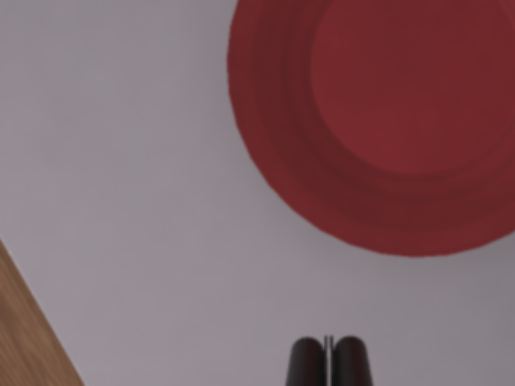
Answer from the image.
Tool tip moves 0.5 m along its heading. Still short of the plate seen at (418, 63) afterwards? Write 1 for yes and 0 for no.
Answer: 0
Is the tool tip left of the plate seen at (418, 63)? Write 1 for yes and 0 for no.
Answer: 1
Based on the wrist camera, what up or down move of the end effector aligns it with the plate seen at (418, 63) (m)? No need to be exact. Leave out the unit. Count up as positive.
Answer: +0.11
